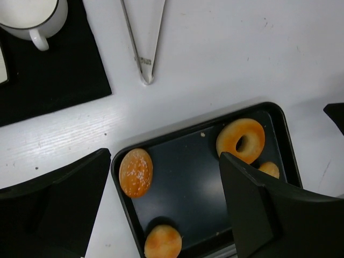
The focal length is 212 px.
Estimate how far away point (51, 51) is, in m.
0.335
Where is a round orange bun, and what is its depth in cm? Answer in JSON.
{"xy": [135, 172], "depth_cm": 33.3}
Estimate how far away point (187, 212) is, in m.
0.401
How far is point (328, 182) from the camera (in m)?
0.461
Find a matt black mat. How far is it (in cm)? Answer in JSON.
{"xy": [54, 74], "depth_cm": 33.8}
